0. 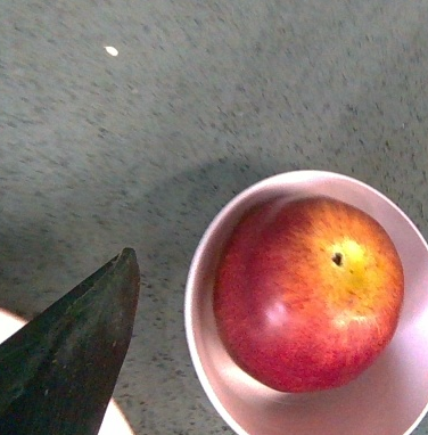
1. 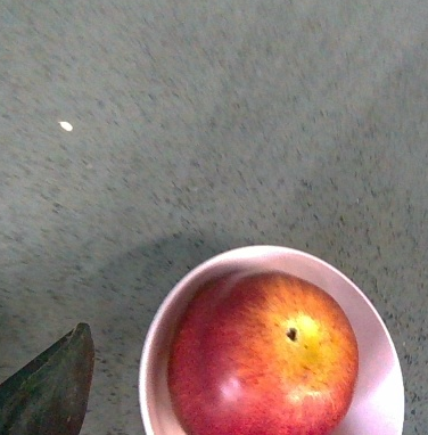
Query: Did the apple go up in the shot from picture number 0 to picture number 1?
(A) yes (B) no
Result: B
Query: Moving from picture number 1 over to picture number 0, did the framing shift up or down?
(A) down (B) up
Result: A
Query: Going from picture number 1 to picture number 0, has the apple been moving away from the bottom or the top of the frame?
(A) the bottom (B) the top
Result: A
